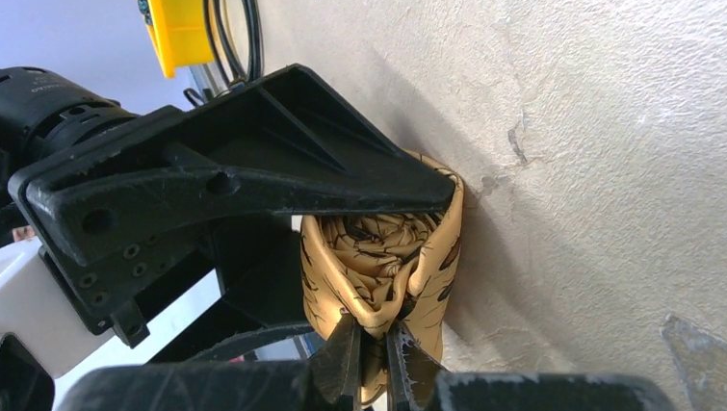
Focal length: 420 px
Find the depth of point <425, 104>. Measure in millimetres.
164
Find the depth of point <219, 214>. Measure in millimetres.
130
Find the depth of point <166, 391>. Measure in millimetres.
33
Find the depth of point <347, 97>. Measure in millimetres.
225
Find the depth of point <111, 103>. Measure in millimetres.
194
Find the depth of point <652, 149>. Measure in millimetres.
91
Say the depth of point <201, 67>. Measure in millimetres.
649
